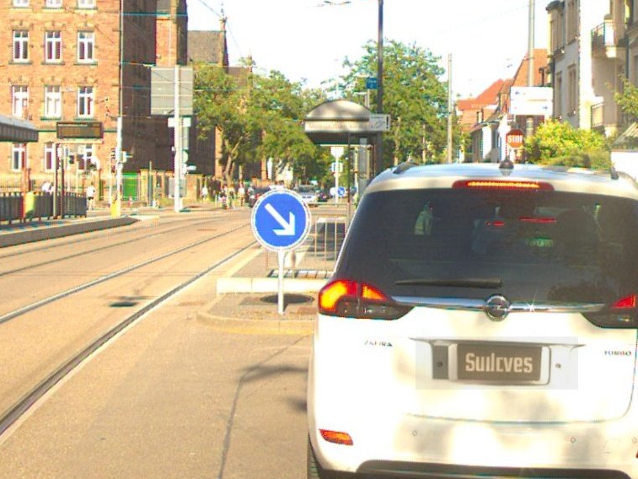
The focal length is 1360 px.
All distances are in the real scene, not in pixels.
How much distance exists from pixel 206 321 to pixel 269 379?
4023mm

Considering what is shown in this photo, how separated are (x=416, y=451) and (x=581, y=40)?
62.3 metres

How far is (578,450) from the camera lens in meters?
5.66

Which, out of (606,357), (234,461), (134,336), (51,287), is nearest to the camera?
(606,357)

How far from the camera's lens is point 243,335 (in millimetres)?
14761

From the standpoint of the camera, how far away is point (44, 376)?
11.3m

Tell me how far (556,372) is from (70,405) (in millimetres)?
4926

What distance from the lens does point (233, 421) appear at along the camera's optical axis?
903cm

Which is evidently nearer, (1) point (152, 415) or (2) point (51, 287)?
(1) point (152, 415)

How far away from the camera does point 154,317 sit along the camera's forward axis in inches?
639

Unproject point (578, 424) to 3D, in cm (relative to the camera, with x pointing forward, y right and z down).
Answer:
(573, 110, 75)

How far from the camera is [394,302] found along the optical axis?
19.5 ft

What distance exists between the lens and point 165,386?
35.0ft

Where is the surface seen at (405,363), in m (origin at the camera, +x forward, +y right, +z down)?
(5.90, 0.38, 0.51)

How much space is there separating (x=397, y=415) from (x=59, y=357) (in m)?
7.21

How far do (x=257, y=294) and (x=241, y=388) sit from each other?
697 centimetres

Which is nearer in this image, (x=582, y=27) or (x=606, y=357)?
(x=606, y=357)

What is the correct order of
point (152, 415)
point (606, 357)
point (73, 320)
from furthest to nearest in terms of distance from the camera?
point (73, 320) > point (152, 415) > point (606, 357)

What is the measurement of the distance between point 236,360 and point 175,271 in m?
13.1

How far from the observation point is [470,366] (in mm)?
5923

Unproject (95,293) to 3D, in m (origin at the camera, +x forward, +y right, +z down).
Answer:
(19.84, -3.16, 0.72)

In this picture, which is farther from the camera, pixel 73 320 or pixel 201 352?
pixel 73 320

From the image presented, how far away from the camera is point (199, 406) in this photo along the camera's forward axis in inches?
381
